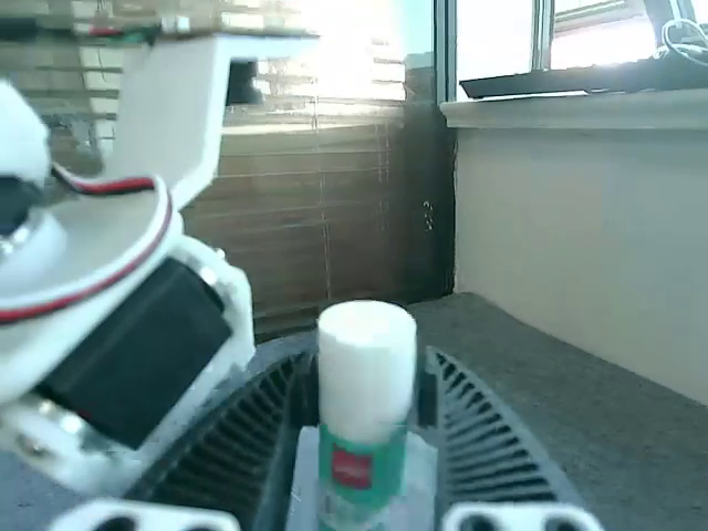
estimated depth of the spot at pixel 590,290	21.3 inches.
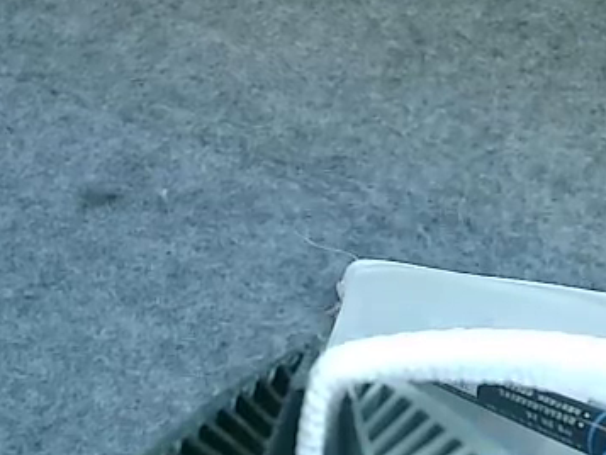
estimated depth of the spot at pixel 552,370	4.2 inches.
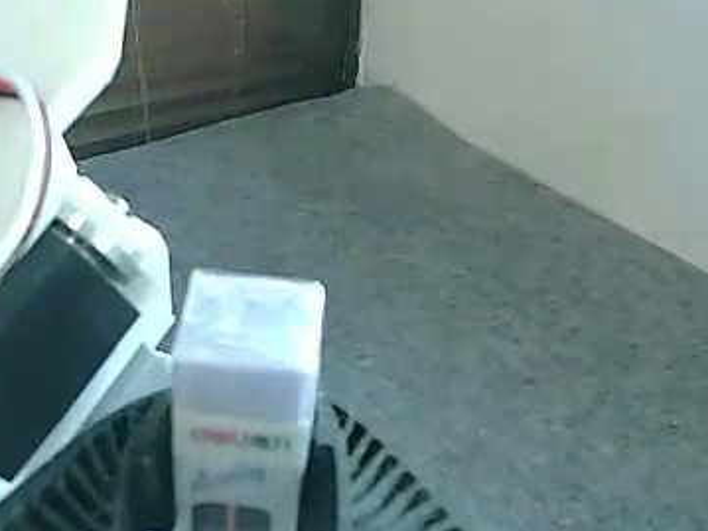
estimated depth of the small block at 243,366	4.1 inches.
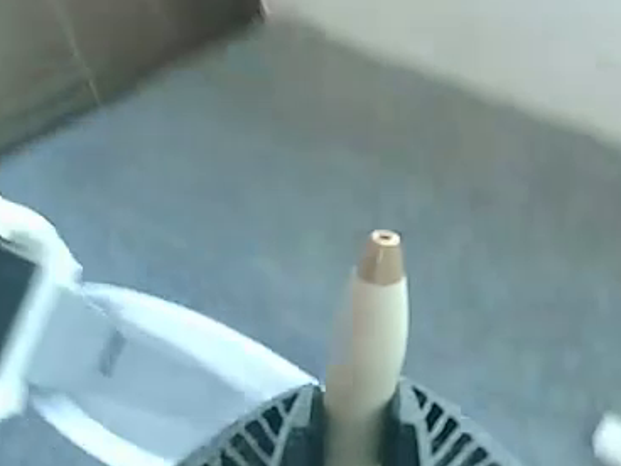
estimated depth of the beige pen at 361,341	4.6 inches.
